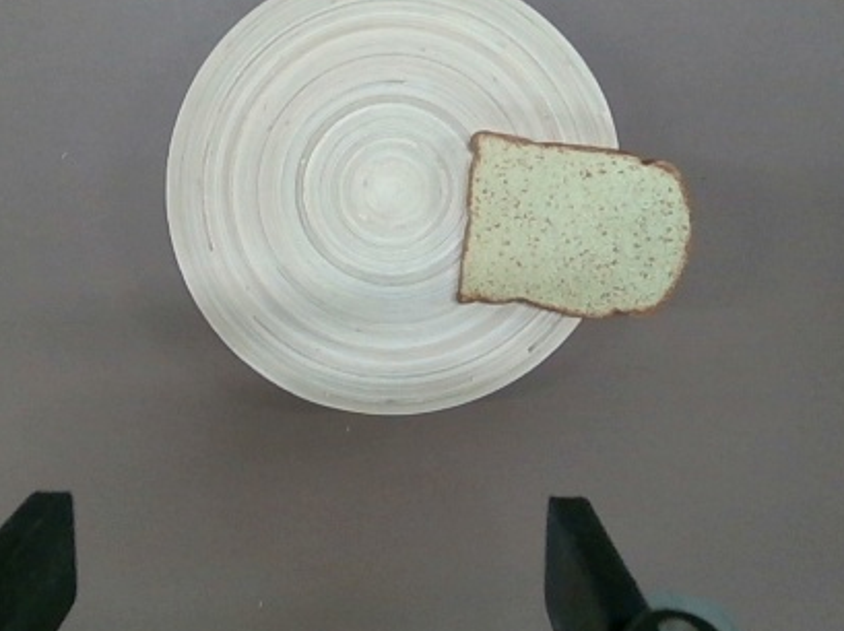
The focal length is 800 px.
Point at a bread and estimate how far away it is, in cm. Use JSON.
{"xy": [576, 231], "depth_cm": 51.2}
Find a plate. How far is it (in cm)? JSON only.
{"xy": [329, 118], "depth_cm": 54.4}
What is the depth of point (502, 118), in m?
0.538
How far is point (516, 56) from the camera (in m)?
0.522
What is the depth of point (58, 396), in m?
0.569
